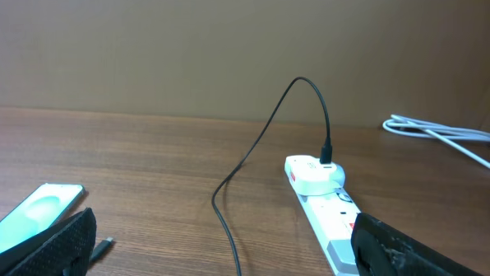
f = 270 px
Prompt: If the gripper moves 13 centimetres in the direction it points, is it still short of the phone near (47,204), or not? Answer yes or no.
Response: yes

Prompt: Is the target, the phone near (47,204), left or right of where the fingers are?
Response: left

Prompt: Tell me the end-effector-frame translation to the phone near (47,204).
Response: left by 23.9 centimetres; down by 17.1 centimetres; forward by 20.6 centimetres

